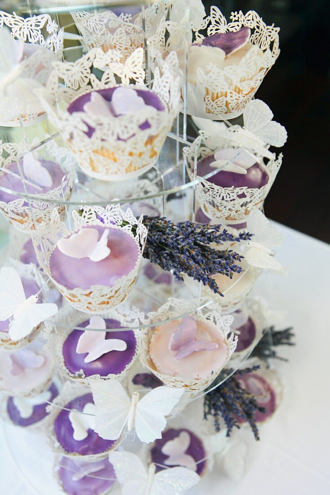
estimated width of the dried lavender sprig at 192,249 (inches):
1.7
estimated width of the purple frosted cupcake at 123,143 (inches):
2.5
estimated width of the lavender icing cupcake at 96,349 (inches):
2.7
the purple icing at 108,97 max extent (inches):
2.5
the purple icing at 108,97 depth from viewpoint (inches):
19.5
nearer of the dried lavender sprig at 192,249 and the purple frosted cupcake at 123,143:
purple frosted cupcake
